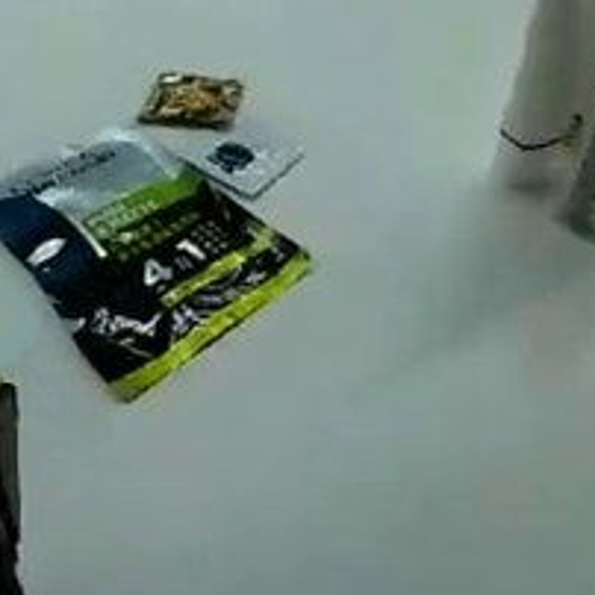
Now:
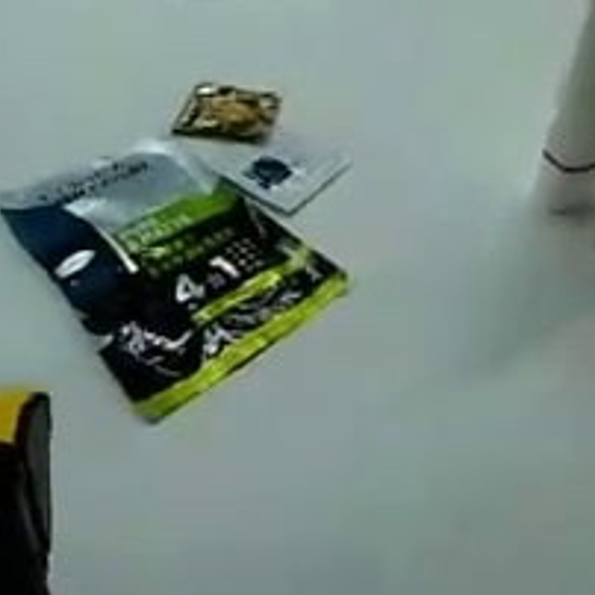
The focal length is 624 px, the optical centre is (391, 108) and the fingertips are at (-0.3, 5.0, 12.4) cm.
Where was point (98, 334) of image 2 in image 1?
[71, 318]
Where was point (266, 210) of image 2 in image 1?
[230, 194]
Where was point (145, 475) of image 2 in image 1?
[118, 455]
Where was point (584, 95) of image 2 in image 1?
[539, 75]
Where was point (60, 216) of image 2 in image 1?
[31, 206]
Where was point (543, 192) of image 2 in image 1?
[500, 170]
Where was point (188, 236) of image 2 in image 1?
[155, 221]
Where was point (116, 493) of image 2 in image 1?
[89, 473]
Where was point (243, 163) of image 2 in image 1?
[207, 149]
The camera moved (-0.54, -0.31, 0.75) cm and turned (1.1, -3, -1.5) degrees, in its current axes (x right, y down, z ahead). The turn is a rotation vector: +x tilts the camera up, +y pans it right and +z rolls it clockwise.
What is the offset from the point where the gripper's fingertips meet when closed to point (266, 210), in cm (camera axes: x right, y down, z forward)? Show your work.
Match in image 1: (230, 194)
Lens distortion: small
With the camera's turn undone = (230, 194) rotated by (-1.1, 3, 1.5) degrees = (262, 201)
Parallax in y = 201 - 210 = -9 px, too small to triangulate
Estimated depth: about 32.8 cm
Right of the camera: about -6.7 cm
Down from the camera: about 5.5 cm
Offset = (right, down, depth) - fingertips = (-6.7, 5.5, 32.8) - (-0.3, 5.0, 12.4) = (-6.4, 0.5, 20.4) cm
Between the fingers? no
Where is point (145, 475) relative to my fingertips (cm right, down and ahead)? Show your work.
Match in image 1: (118, 455)
Lens distortion: too large to triangulate
Estimated depth: about 18.6 cm
Right of the camera: about -9.0 cm
Down from the camera: about 13.4 cm
Offset = (right, down, depth) - fingertips = (-9.0, 13.4, 18.6) - (-0.3, 5.0, 12.4) = (-8.7, 8.4, 6.2) cm
Between the fingers? no
